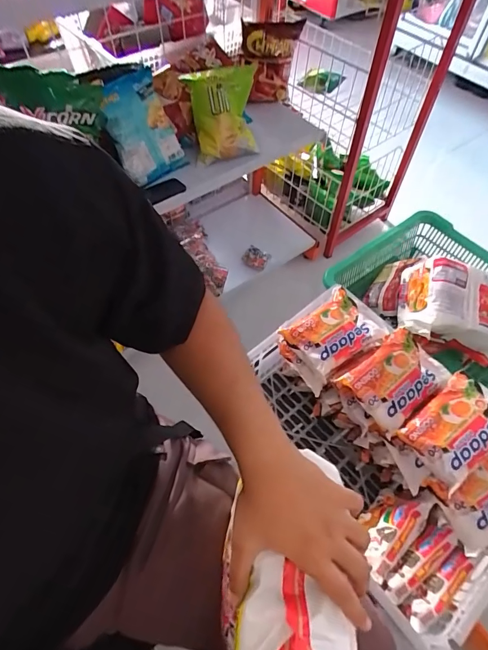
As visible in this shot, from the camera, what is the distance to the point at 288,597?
319 mm

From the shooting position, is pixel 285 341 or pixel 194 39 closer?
pixel 285 341

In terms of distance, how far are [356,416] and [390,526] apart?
155mm

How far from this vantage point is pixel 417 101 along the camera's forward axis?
48.63 inches

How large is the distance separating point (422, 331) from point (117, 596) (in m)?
0.594

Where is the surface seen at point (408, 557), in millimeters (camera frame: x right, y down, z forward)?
(221, 314, 520)

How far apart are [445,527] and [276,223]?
3.897ft

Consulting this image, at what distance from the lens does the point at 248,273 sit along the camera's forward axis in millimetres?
1630

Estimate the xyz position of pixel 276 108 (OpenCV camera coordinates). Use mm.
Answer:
(100, -655, 1170)

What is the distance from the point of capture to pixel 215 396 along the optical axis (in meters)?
0.378

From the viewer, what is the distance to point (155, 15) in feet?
3.392

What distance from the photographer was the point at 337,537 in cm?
33.2

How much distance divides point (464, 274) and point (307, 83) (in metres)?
1.076

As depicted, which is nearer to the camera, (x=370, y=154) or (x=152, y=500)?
(x=152, y=500)

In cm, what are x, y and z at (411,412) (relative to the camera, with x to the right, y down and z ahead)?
(24.5, 12.7, 56.4)

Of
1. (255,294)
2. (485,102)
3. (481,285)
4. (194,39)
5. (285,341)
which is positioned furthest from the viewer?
(485,102)

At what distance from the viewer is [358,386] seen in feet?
1.879

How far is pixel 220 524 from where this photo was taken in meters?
0.439

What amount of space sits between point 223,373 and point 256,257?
952 mm

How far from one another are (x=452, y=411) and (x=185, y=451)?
375 mm

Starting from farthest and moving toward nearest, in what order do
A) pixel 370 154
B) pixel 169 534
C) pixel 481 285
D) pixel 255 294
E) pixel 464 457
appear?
pixel 255 294 → pixel 370 154 → pixel 481 285 → pixel 464 457 → pixel 169 534

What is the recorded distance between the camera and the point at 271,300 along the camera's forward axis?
151.1 centimetres

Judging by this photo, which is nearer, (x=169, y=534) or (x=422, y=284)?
(x=169, y=534)
